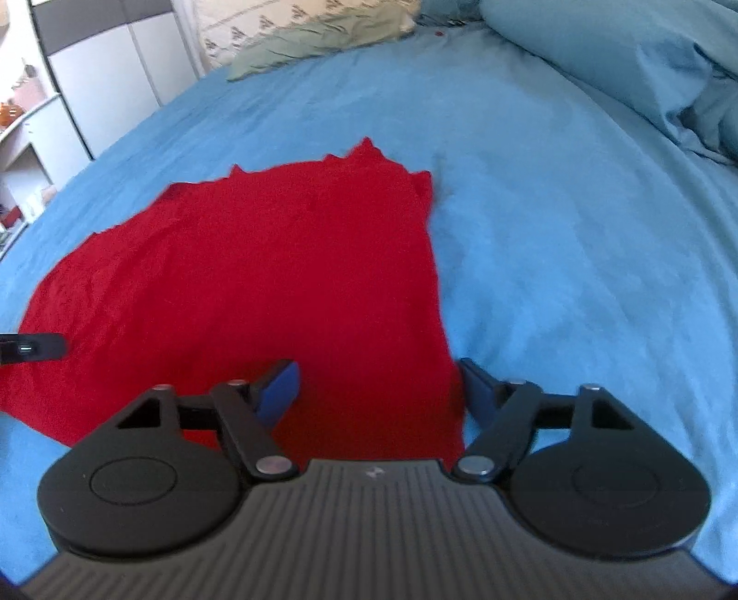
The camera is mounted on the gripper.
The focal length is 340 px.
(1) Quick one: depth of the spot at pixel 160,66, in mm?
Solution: Roughly 1125 millimetres.
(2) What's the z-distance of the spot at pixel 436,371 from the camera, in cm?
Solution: Roughly 12.2 centimetres.
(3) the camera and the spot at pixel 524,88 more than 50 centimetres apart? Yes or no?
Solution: No.
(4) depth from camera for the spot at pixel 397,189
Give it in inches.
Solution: Roughly 8.1 inches.
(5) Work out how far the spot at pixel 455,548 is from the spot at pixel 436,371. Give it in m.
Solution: Roughly 0.082 metres.
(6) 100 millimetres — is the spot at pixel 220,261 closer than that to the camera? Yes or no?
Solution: No.
